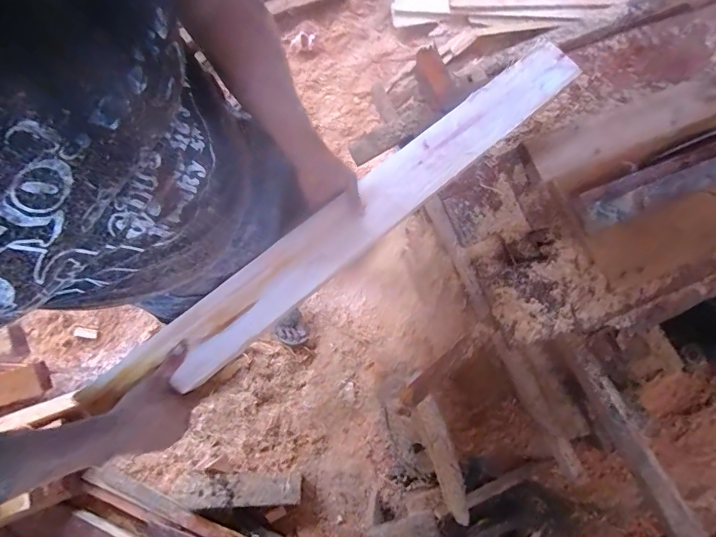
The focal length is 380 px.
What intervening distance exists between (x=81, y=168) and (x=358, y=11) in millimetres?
1581

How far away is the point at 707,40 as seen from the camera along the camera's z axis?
33.74 inches

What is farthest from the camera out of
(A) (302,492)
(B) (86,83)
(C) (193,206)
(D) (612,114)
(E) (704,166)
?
(A) (302,492)

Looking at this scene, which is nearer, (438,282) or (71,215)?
(71,215)

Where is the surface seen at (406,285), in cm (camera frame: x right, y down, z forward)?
(16.0, 5.6, 124.6)

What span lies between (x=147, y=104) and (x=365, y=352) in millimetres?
1035

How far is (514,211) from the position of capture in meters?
0.75

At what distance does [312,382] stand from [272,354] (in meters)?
0.16

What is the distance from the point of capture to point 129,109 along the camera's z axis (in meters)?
0.23

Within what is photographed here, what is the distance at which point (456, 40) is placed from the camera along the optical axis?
141.8 cm

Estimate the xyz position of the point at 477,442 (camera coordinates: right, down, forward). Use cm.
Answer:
(32.4, 46.9, 102.0)

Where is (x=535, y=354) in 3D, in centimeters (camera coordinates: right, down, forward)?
(37.1, 17.9, 78.9)

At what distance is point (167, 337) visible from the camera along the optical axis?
0.56 meters

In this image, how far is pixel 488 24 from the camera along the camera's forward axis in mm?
1406

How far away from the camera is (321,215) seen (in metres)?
0.61

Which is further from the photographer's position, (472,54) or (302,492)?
(472,54)

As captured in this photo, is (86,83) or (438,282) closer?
(86,83)

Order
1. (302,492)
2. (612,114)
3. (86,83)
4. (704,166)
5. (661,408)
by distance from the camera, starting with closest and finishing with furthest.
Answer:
1. (86,83)
2. (704,166)
3. (612,114)
4. (661,408)
5. (302,492)

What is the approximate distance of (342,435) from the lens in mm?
1170

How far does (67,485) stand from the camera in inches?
43.93

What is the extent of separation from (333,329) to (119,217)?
0.98 m

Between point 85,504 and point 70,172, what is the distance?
136.3 cm

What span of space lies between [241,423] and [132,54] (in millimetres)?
1165
